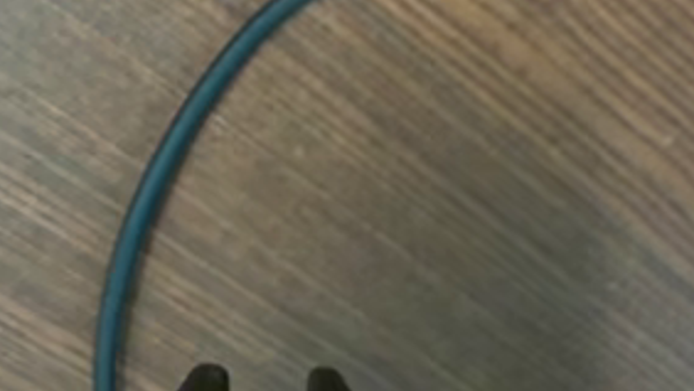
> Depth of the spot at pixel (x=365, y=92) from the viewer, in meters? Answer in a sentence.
The spot at pixel (x=365, y=92) appears at a camera distance of 0.151 meters.
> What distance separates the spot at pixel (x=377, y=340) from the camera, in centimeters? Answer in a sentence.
The spot at pixel (x=377, y=340) has a depth from the camera of 16.5 centimeters.
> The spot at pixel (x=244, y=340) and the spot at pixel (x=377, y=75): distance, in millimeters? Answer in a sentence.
The direct distance between the spot at pixel (x=244, y=340) and the spot at pixel (x=377, y=75) works out to 58 millimeters.
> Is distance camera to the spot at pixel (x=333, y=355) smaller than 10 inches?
Yep
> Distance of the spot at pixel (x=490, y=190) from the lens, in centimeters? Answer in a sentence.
In this image, the depth of the spot at pixel (x=490, y=190) is roughly 16.2 centimeters.
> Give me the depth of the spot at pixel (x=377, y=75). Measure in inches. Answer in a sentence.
From the lens, the spot at pixel (x=377, y=75) is about 5.9 inches away.
